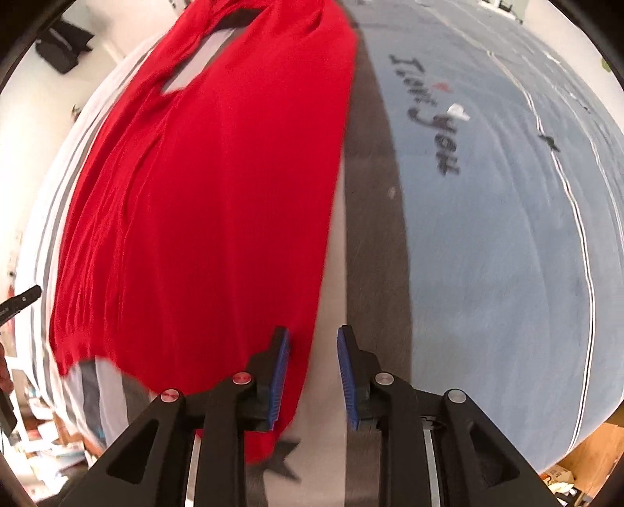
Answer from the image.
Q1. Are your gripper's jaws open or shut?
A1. Open

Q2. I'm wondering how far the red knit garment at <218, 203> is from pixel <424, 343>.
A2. ~14.8 centimeters

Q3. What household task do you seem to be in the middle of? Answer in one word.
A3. Folding

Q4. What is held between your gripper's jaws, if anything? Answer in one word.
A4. Nothing

